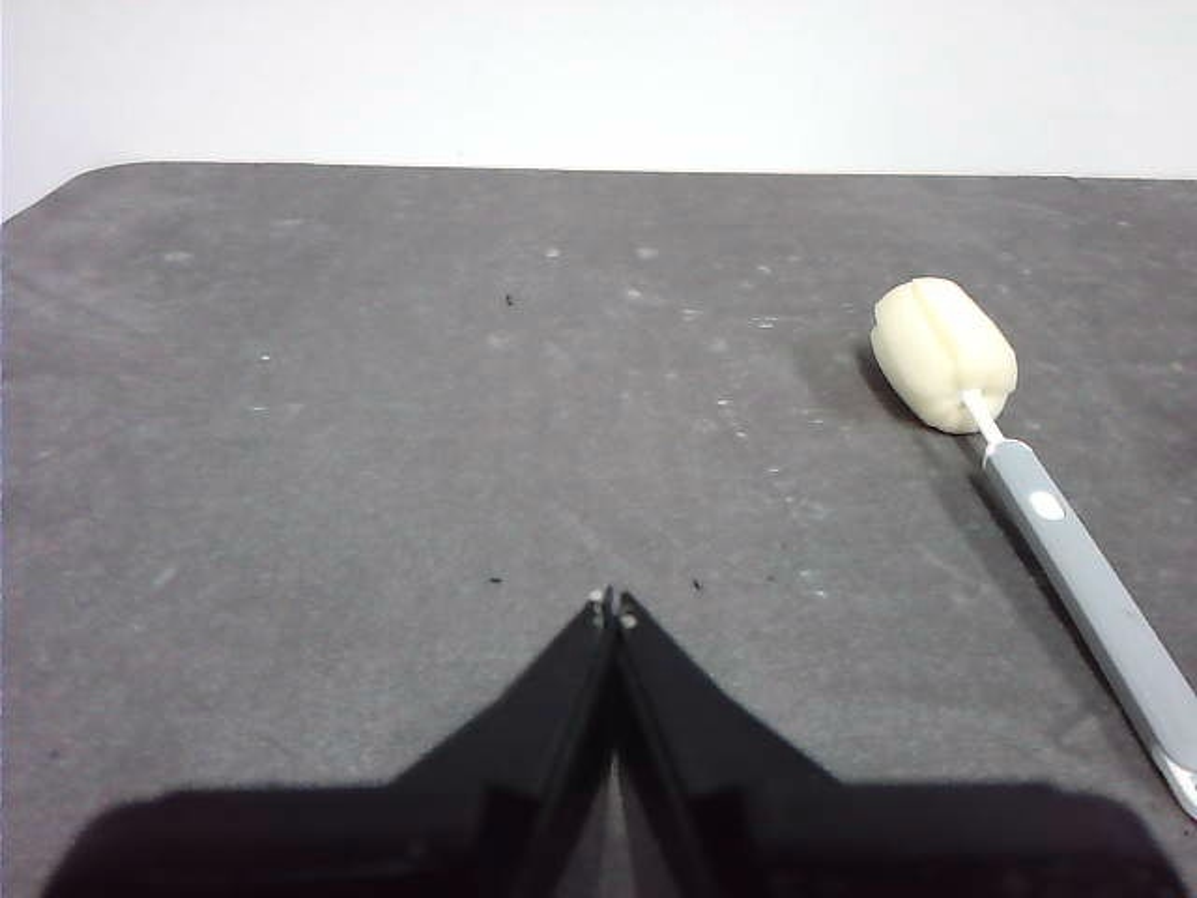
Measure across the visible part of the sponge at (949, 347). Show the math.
Real size: about 5.3 cm
Edges: (896, 390), (988, 317)
Apparent size = sqrt((988 - 896)^2 + (390 - 317)^2) = 117 px
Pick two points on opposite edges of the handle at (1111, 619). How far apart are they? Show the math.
Real size: about 2.1 cm
Edges: (1083, 637), (1136, 605)
Apparent size = sqrt((1136 - 1083)^2 + (637 - 605)^2) = 62 px
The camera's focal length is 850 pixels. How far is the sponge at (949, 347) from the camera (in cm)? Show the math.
Distance = focal length * real size / apparent size = 850 * 5.3 / 117 = 38.5 cm
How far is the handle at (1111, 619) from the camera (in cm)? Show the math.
Distance = focal length * real size / apparent size = 850 * 2.1 / 62 = 28.8 cm
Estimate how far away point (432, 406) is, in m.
0.41
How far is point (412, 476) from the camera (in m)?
0.36
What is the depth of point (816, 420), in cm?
41.0
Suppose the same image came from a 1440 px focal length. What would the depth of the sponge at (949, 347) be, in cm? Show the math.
Distance = focal length * real size / apparent size = 1440 * 5.3 / 117 = 65.2 cm
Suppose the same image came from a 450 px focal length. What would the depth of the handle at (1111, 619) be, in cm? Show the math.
Distance = focal length * real size / apparent size = 450 * 2.1 / 62 = 15.2 cm
